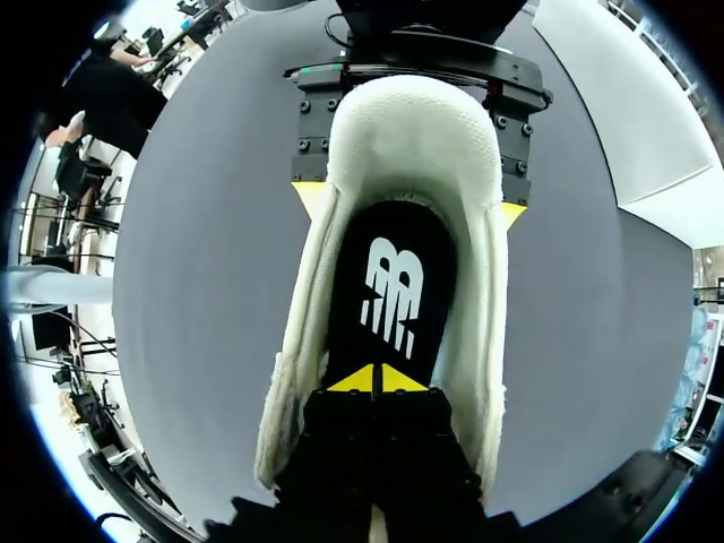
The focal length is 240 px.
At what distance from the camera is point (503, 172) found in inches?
3.62

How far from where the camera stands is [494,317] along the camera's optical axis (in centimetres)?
6.6

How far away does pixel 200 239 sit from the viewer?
17.4cm

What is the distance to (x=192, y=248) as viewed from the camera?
0.175 metres

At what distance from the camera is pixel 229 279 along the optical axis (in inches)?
6.61

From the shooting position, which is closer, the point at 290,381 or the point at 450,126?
the point at 450,126

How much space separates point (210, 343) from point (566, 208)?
325 millimetres

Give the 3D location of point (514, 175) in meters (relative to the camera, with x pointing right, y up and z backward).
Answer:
(0.064, 0.048, -0.091)

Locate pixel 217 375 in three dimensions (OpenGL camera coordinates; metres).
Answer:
(-0.145, -0.087, -0.166)

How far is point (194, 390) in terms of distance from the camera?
169mm

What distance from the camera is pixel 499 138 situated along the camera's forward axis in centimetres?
8.6

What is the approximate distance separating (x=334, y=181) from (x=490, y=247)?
0.051 metres

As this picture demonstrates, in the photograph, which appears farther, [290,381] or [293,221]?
[293,221]

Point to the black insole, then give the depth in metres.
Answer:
(390, 283), 0.114 metres

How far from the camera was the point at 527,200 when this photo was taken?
0.303 feet

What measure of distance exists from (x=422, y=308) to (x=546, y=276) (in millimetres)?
109

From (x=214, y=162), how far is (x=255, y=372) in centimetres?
20.7

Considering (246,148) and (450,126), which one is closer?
(450,126)
